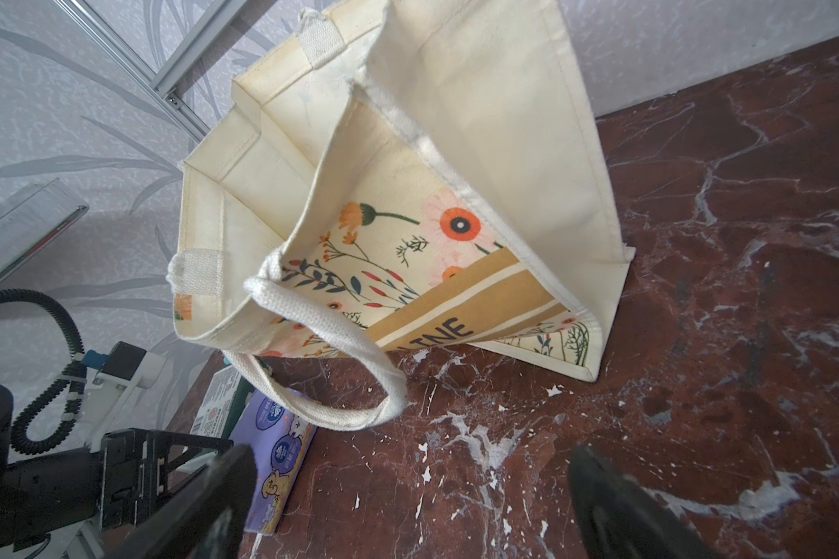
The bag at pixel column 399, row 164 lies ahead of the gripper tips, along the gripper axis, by 4.1 inches.
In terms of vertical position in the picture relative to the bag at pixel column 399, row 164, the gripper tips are further down.
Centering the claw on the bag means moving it 0.2 inches left and 2.5 inches up.
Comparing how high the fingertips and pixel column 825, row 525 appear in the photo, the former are higher.
